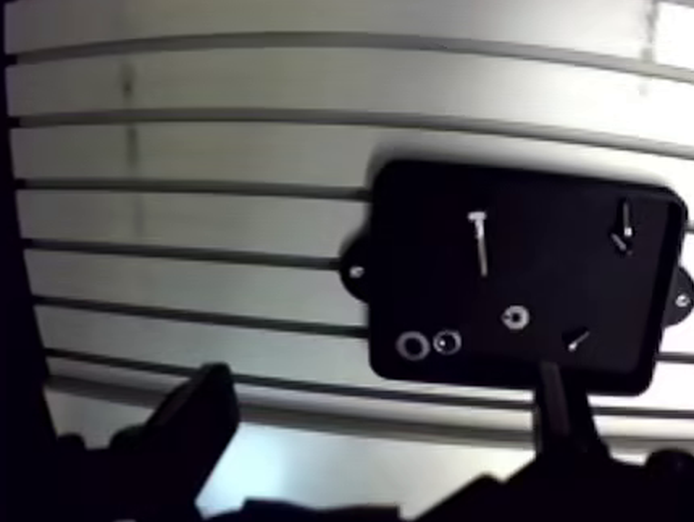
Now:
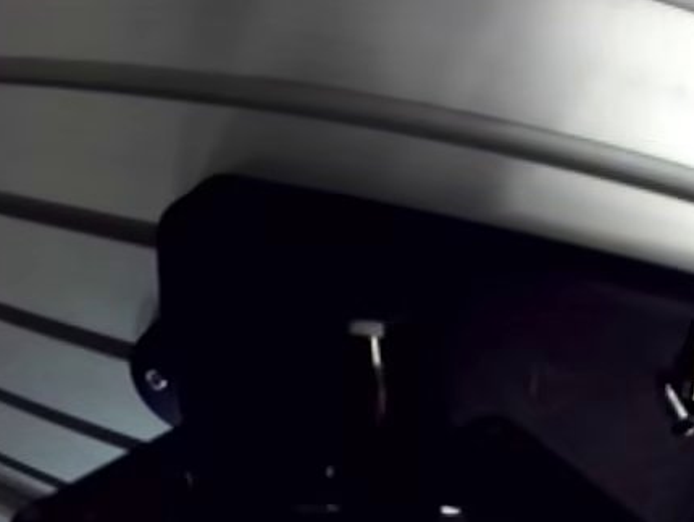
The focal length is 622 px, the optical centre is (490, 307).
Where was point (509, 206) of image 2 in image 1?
[531, 159]
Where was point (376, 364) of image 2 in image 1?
[480, 234]
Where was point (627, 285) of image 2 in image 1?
[585, 184]
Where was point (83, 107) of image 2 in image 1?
[317, 132]
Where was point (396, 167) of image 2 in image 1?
[481, 148]
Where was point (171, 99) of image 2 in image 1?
[371, 125]
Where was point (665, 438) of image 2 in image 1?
[621, 266]
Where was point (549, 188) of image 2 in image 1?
[547, 149]
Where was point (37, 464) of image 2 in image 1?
[244, 367]
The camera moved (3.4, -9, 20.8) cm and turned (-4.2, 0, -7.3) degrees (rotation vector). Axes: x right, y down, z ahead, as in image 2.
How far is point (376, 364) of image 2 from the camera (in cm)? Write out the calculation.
Same point in image 1: (480, 234)
Lens distortion: small
Without the rotation = (480, 234) rotated by (4.2, 0, 7.3) degrees = (492, 187)
Parallax in y = 187 - 364 = -177 px
Pixels from centre = 187 - 307 = -120 px
Depth = (focal length × move down - pixels from centre × move ahead) / parallax = (622 × (-9) - (-120) × 20.8) / (-177) = (-5598 - (-2496)) / (-177) = -3102 / (-177) = 17.5 cm
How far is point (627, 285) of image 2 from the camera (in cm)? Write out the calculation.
Same point in image 1: (585, 184)
Lens distortion: small
Without the rotation = (585, 184) rotated by (4.2, 0, 7.3) degrees = (605, 149)
Parallax in y = 149 - 285 = -136 px
Pixels from centre = 149 - 307 = -158 px
Depth = (focal length × move down - pixels from centre × move ahead) / parallax = (622 × (-9) - (-158) × 20.8) / (-136) = (-5598 - (-3286.4)) / (-136) = -2311.6 / (-136) = 17.0 cm
